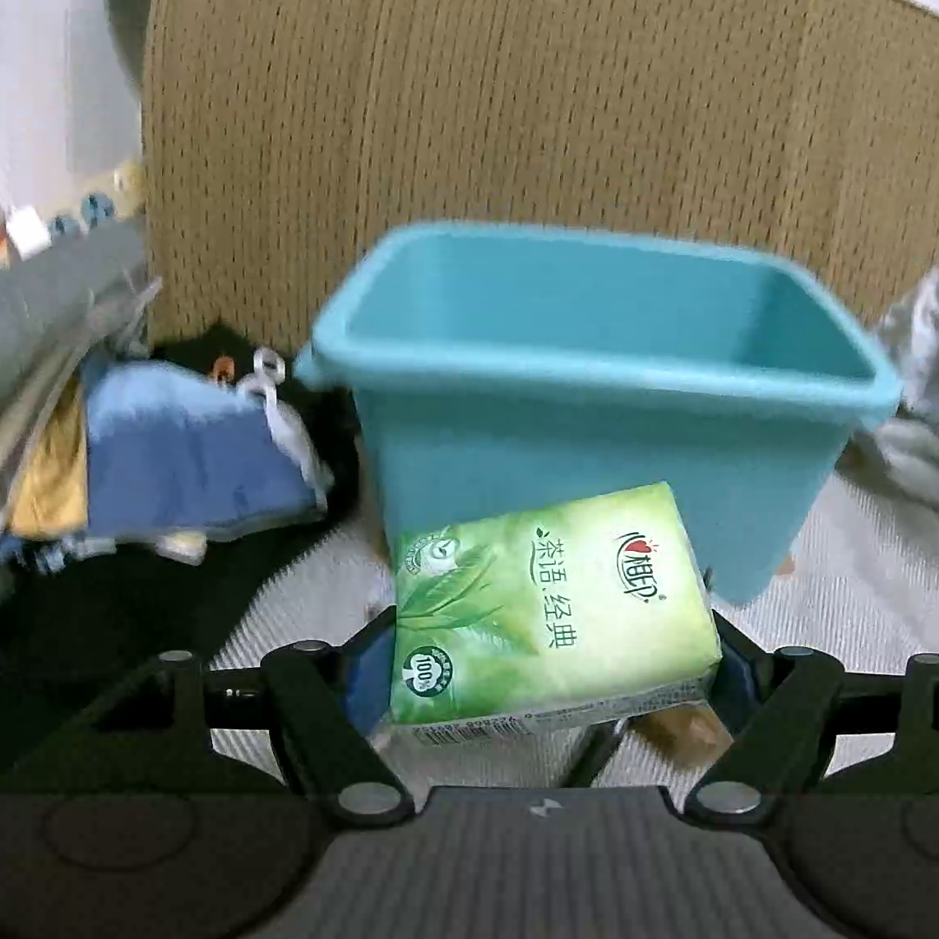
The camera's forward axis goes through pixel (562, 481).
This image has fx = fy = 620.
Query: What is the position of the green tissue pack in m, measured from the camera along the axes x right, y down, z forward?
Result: (0.004, 0.030, 0.125)
